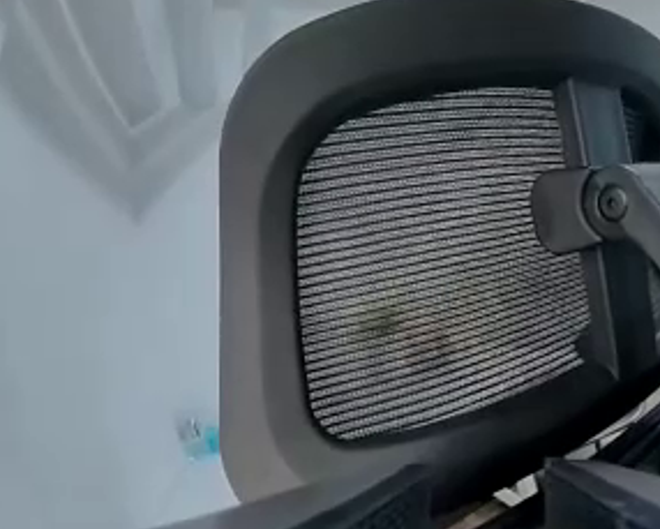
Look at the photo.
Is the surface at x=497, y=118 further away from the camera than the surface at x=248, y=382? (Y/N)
N.
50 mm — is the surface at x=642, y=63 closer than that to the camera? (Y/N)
N.
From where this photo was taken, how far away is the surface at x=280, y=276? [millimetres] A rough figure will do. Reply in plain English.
Roughly 133 mm.
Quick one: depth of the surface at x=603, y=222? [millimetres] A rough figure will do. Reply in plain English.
It's 94 mm away.
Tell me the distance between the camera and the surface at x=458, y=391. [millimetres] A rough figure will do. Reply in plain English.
I'd say 120 mm.
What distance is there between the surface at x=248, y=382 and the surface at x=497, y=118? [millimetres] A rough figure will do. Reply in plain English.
138 mm
